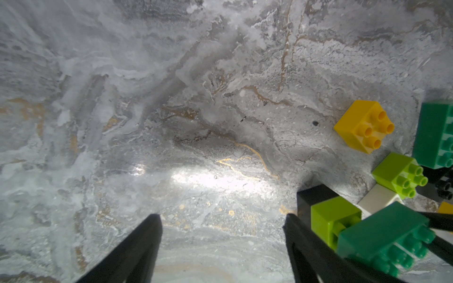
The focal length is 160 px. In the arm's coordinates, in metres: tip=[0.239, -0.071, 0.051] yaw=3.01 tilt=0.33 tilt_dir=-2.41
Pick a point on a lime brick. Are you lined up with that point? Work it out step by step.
Lime brick: pixel (335, 214)
Where the gripper would land: (212, 186)
Offset right in the picture ≈ 0.094 m
Offset up in the picture ≈ -0.017 m
Picture right, in the arm's axes = (cos(yaw), sin(yaw)) = (cos(3.01), sin(3.01)) = (-0.991, 0.131)
Picture up, in the arm's axes = (-sin(yaw), cos(yaw)) = (-0.131, -0.991)
Move = offset right * picture right + offset up * picture up = 0.094 * (-0.991, 0.131) + (-0.017) * (-0.131, -0.991) = (-0.091, 0.029) m
Target = tip + move = (0.239, -0.071) + (-0.091, 0.029) = (0.148, -0.042) m
Distance to move = sqrt((-0.091)^2 + 0.029^2) = 0.096 m
Lined up (within 0.02 m)? 0.096 >= 0.02, so no
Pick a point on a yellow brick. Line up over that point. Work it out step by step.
Yellow brick: pixel (364, 125)
Where the gripper would land: (212, 186)
Offset right in the picture ≈ 0.125 m
Offset up in the picture ≈ 0.048 m
Picture right, in the arm's axes = (cos(yaw), sin(yaw)) = (cos(3.01), sin(3.01)) = (-0.991, 0.131)
Picture up, in the arm's axes = (-sin(yaw), cos(yaw)) = (-0.131, -0.991)
Move = offset right * picture right + offset up * picture up = 0.125 * (-0.991, 0.131) + 0.048 * (-0.131, -0.991) = (-0.130, -0.031) m
Target = tip + move = (0.239, -0.071) + (-0.130, -0.031) = (0.109, -0.102) m
Distance to move = sqrt((-0.130)^2 + (-0.031)^2) = 0.134 m
Lined up already (within 0.02 m)? 0.134 >= 0.02, so no
